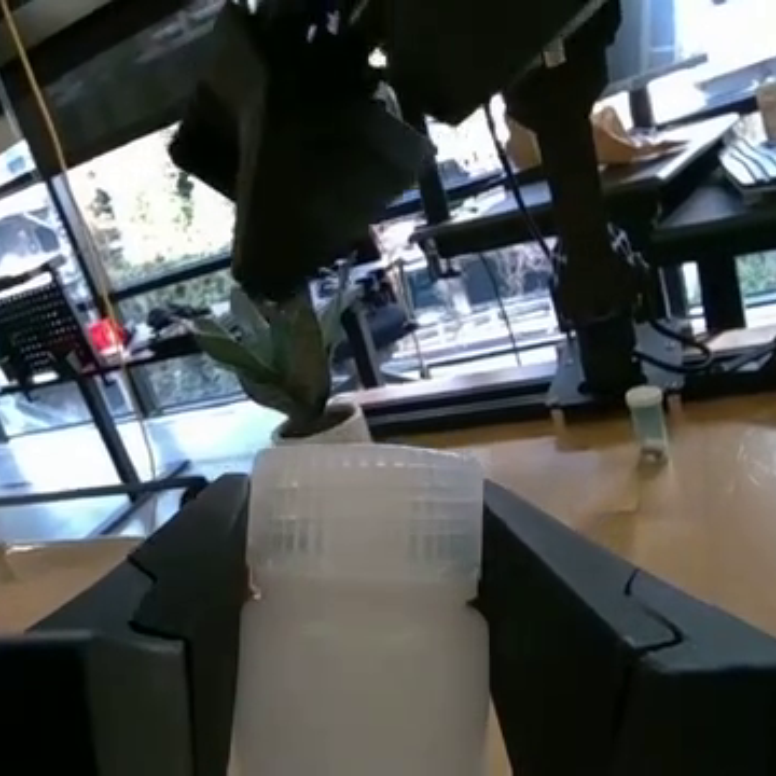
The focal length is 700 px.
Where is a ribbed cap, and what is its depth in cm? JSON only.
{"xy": [365, 516], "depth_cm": 8.6}
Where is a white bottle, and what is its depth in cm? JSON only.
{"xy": [365, 699], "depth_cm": 8.4}
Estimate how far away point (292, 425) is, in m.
0.72
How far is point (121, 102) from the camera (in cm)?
368.5
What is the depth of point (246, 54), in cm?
15.7
